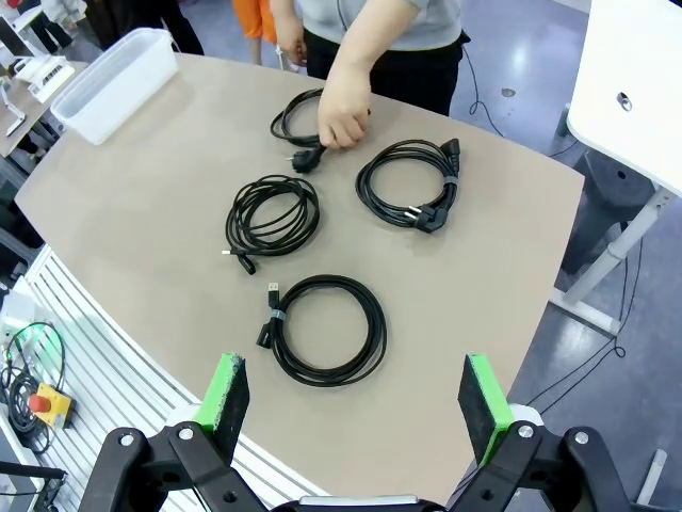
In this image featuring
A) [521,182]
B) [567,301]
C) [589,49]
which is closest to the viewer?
[521,182]

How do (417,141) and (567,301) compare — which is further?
(567,301)

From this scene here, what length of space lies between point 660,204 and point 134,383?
3.977ft

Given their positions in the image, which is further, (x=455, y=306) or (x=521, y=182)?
(x=521, y=182)

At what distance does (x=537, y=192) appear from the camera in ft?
1.789

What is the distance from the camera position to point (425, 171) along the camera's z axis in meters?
0.589

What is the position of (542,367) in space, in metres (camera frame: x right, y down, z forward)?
(0.732, 0.377, 1.249)

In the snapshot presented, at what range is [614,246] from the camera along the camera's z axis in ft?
2.961

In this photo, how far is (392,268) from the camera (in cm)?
52.7

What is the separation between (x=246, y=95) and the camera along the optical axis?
2.438 feet

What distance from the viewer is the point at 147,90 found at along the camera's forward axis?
789 mm

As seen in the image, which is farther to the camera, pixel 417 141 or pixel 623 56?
pixel 623 56

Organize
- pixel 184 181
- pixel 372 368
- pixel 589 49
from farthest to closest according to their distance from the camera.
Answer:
pixel 589 49, pixel 184 181, pixel 372 368

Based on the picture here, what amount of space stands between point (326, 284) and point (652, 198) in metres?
0.795

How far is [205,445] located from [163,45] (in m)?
0.945

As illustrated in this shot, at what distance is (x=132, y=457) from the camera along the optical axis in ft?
0.252

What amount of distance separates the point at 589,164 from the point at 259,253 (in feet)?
3.740

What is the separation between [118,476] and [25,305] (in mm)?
1014

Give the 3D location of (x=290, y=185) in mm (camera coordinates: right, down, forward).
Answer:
(-82, -124, 592)

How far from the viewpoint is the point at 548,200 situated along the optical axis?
537 millimetres

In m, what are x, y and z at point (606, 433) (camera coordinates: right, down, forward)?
(0.973, 0.623, 1.087)

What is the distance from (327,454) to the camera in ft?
1.419

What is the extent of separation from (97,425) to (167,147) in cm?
59.3
